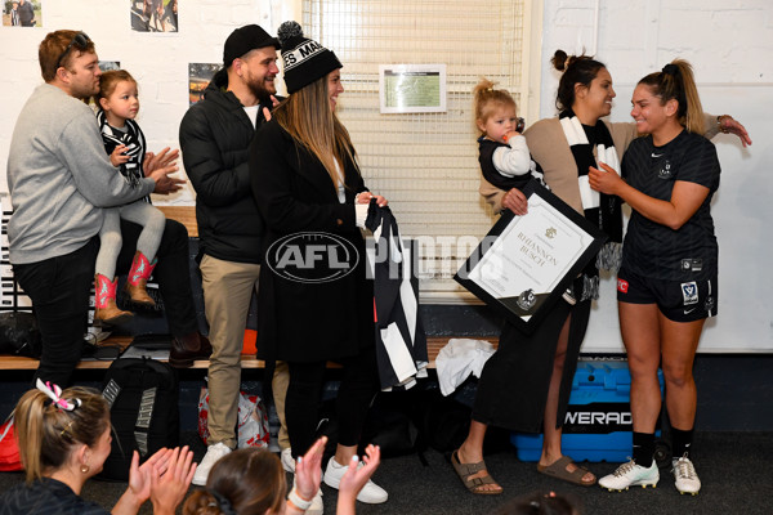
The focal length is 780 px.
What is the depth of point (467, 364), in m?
3.41
